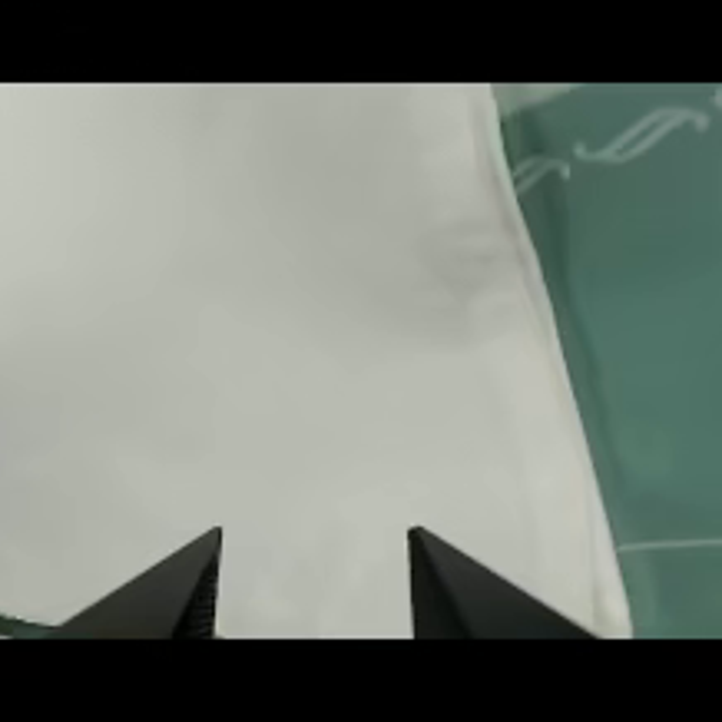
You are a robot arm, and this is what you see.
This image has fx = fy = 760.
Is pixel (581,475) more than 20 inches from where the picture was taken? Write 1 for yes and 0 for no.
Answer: 0
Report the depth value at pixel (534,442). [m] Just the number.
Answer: 0.248
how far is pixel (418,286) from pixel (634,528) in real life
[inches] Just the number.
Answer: 4.0
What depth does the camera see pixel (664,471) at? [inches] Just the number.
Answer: 8.9
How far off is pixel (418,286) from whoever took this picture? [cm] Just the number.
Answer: 25.6
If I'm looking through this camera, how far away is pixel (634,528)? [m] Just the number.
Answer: 0.236
